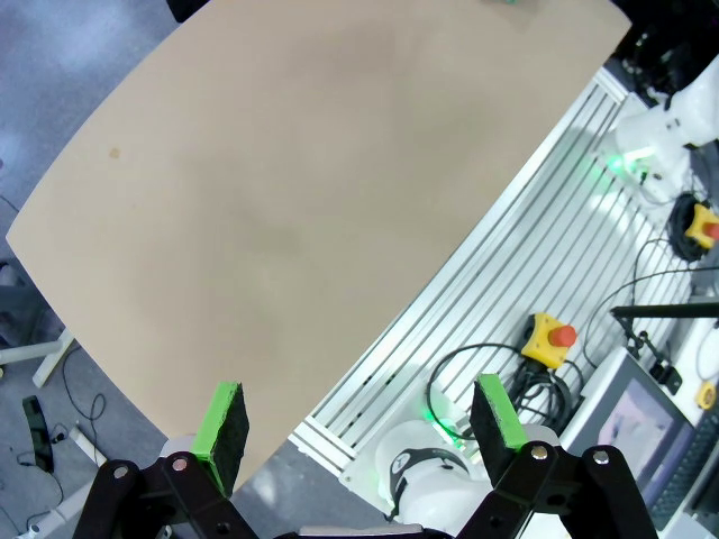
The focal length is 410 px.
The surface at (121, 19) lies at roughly 56.9 inches from the camera.
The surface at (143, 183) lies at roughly 21.8 inches from the camera.
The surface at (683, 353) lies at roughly 27.1 inches from the camera.
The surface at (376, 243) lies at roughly 22.3 inches from the camera.
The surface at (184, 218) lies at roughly 21.8 inches from the camera.
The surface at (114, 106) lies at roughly 21.9 inches from the camera.
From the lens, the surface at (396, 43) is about 23.1 inches away.
